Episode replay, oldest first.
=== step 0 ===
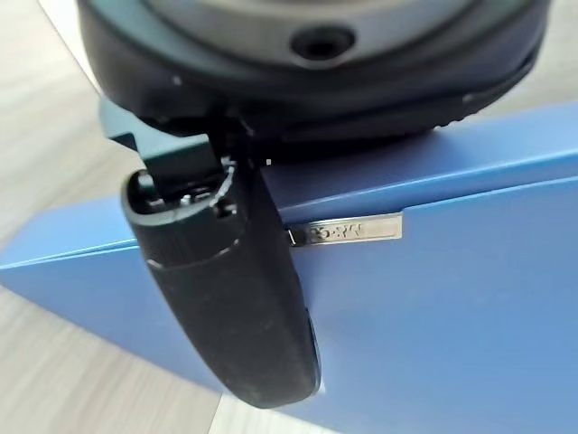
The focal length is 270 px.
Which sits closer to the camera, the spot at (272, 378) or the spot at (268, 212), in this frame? The spot at (268, 212) sits closer.
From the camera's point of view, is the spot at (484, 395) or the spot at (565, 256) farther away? I think the spot at (484, 395).
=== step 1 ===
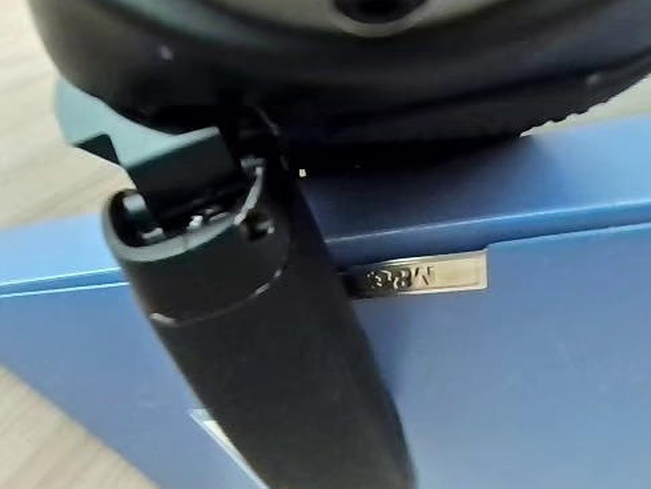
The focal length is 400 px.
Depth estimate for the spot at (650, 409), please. 96mm, roughly.
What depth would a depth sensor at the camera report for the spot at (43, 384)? I'd say 159mm.
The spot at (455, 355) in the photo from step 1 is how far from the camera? 96mm or so.
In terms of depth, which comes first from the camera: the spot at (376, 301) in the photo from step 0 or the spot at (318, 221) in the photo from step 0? The spot at (318, 221) in the photo from step 0 is closer.
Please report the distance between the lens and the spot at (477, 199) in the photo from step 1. 79mm.
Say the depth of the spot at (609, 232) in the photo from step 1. Roughly 70mm from the viewpoint.
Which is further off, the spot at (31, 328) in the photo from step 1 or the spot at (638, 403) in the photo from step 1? The spot at (31, 328) in the photo from step 1 is further.
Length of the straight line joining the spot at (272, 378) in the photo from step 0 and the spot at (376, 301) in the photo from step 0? Close to 44mm.
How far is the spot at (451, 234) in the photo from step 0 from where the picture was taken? Its depth is about 79mm.
